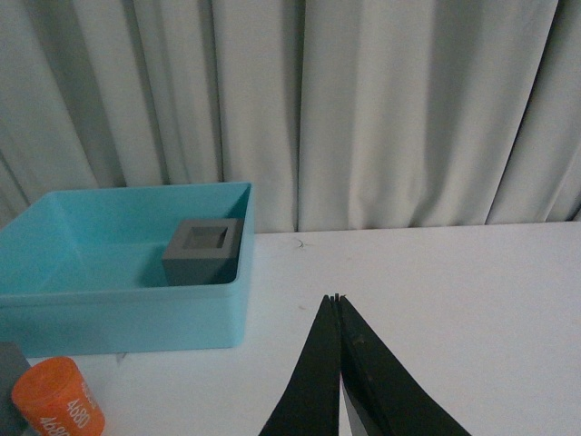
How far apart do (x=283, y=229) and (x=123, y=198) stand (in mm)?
258

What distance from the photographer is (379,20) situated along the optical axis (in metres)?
0.435

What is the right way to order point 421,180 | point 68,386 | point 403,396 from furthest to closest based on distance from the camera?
point 421,180 → point 68,386 → point 403,396

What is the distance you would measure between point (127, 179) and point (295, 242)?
277 millimetres

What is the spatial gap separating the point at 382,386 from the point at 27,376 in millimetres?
345

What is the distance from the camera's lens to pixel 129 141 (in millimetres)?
509

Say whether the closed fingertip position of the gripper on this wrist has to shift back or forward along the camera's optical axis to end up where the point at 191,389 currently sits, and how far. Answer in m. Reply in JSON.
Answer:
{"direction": "forward", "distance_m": 0.275}

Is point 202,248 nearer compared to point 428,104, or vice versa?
point 202,248

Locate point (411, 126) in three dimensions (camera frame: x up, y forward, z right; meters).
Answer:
(0.138, 0.520, 0.174)

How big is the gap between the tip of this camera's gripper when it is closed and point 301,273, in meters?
0.428

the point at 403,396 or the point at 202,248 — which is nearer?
the point at 403,396

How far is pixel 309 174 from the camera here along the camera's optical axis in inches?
21.98

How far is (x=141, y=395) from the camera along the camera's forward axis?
0.371 meters

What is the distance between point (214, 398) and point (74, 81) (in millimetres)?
445

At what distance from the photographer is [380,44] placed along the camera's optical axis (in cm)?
45.4

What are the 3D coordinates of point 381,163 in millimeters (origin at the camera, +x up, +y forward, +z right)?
(91, 556, 139)

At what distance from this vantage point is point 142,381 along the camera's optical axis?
1.261ft

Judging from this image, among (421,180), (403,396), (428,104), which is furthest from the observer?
(421,180)

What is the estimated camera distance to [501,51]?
450 mm

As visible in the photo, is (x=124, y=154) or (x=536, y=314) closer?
(x=536, y=314)

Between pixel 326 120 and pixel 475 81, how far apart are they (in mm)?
202

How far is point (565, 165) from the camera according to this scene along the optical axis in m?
0.544

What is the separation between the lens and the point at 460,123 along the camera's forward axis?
50.9 centimetres

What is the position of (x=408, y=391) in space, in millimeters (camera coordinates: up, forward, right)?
(-31, 65, 21)

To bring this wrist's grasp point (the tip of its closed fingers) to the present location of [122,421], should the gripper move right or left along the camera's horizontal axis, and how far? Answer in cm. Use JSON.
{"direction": "left", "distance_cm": 17.2}

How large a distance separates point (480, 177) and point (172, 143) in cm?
47.2

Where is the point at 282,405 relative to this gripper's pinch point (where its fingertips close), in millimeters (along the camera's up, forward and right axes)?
(-10, -37, -9)
